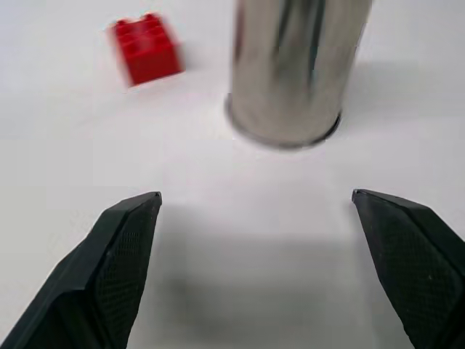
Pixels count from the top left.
Planning a pinch grasp on the block: how wide is it?
=> about 28 millimetres
